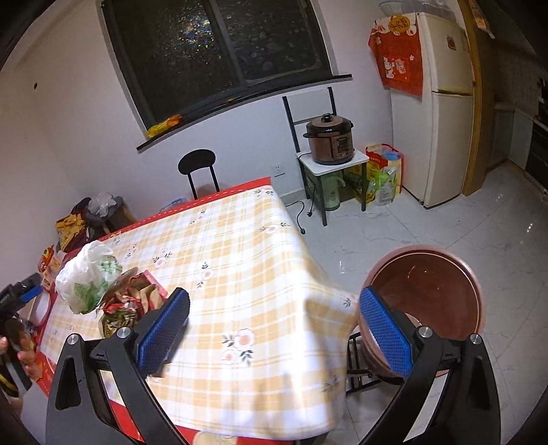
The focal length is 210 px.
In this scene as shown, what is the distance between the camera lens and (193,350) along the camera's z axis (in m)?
0.295

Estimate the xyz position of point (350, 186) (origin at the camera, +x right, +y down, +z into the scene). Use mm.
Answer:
(601, -321, 1527)

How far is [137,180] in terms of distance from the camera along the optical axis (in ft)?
4.267

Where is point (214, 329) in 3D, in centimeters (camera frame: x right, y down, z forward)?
(-9.8, 17.2, 31.9)

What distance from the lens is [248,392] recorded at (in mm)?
223

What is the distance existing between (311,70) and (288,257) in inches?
59.71

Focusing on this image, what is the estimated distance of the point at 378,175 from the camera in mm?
1290

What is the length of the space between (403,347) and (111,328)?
0.366m

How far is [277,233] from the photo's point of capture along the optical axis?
412 mm

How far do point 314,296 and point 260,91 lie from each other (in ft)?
4.441

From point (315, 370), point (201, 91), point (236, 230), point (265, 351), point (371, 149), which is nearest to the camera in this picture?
point (315, 370)

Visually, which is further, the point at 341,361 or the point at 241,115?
the point at 241,115

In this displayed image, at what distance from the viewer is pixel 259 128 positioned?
1.310 metres

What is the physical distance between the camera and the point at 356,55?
1.038 m

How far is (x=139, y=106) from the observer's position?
1072mm

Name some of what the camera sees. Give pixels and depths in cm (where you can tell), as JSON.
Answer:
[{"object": "white bag", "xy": [87, 277]}, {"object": "fridge", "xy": [445, 110]}, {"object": "black chair", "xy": [197, 161], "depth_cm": 108.1}, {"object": "rice cooker", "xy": [331, 139], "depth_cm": 104.9}, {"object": "brown round bin", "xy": [432, 301], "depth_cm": 37.2}]

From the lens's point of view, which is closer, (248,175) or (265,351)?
(265,351)

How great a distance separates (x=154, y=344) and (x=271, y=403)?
21.9cm
